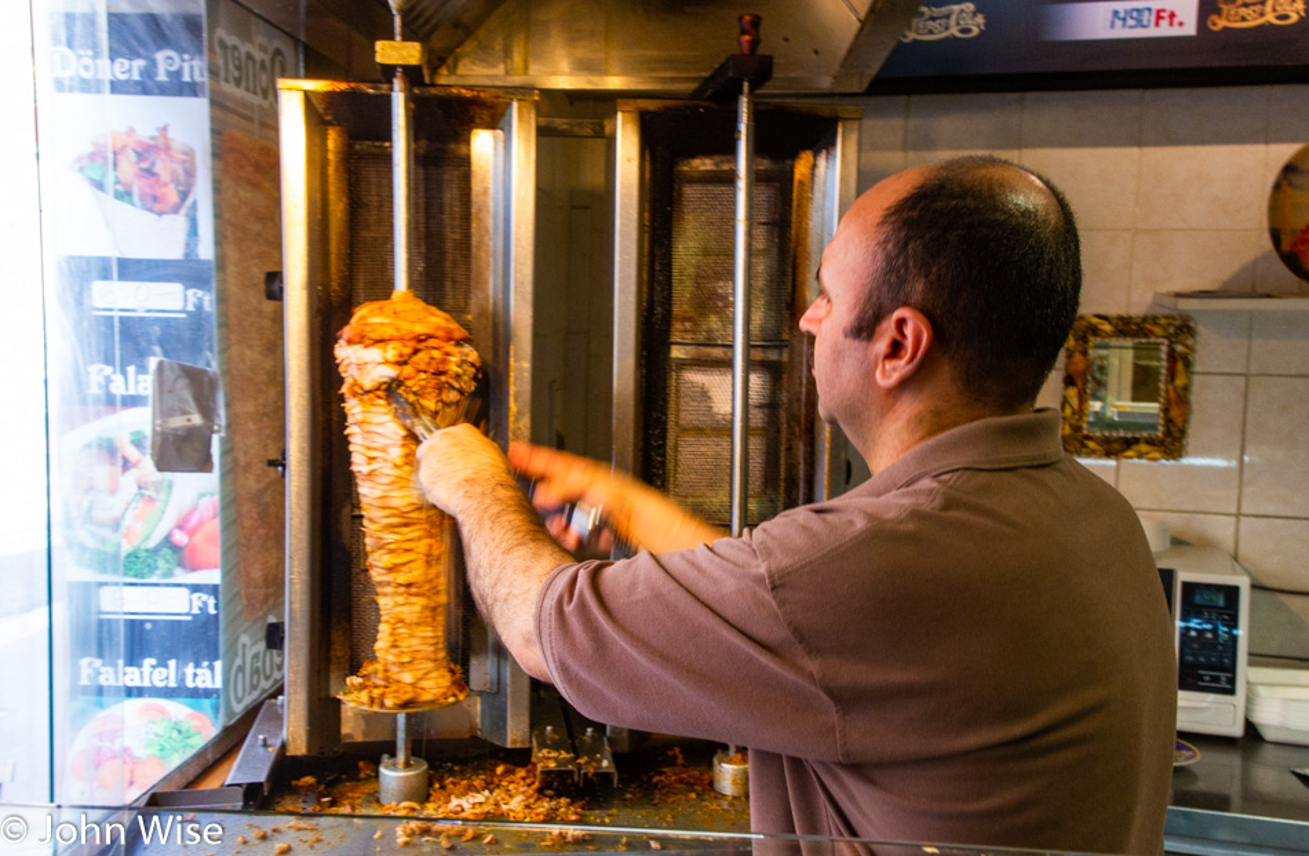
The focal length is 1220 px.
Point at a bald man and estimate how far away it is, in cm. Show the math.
Position in the image: (888, 578)
Opposite edges: (502, 638), (1130, 512)
Size in pixels = √((1130 - 502)² + (638 - 512)²) = 641 px
Actual size ≈ 57.8 cm
Distance = focal length × actual size / size in pixels = 1220 × 57.8 / 641 = 110.0 cm
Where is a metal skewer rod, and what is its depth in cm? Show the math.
Position in the image: (743, 308)
Opposite edges: (739, 531), (747, 80)
Size in pixels = √((747 - 739)² + (531 - 80)²) = 451 px
Actual size ≈ 58.4 cm
Distance = focal length × actual size / size in pixels = 1220 × 58.4 / 451 = 158.0 cm
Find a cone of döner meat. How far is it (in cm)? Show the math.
Position in the image: (398, 498)
Opposite edges: (398, 291), (403, 709)
Size in pixels = √((403 - 398)² + (709 - 291)²) = 418 px
Actual size ≈ 50.8 cm
Distance = focal length × actual size / size in pixels = 1220 × 50.8 / 418 = 148.3 cm
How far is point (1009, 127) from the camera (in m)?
2.22
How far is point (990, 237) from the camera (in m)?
1.12
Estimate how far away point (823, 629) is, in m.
1.05
